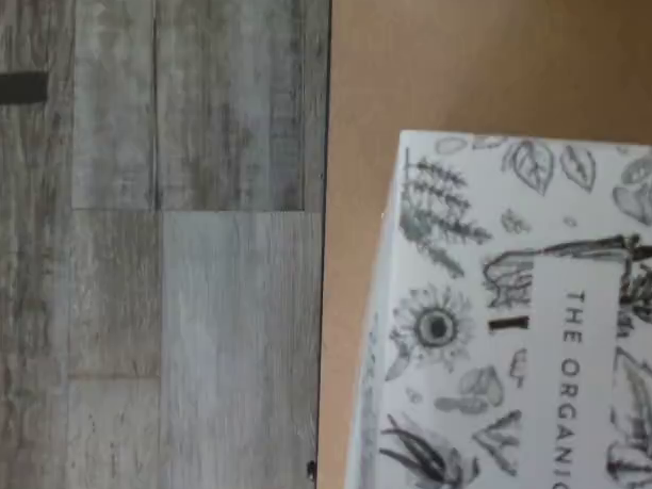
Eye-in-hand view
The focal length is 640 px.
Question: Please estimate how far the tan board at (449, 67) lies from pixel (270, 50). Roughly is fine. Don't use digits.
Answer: Twelve centimetres

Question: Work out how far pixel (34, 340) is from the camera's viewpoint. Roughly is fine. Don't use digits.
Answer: Thirty-eight centimetres

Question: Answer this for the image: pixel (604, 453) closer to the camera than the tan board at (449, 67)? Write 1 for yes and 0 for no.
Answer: 1

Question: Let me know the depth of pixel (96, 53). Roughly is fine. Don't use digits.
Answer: Thirty-eight centimetres

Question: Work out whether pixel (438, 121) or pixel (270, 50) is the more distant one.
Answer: Pixel (270, 50)

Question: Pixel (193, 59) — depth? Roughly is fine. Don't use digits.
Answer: Thirty-eight centimetres

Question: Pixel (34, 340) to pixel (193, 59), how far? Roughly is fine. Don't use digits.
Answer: Nineteen centimetres

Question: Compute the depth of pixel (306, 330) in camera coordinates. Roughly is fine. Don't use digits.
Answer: Thirty-seven centimetres

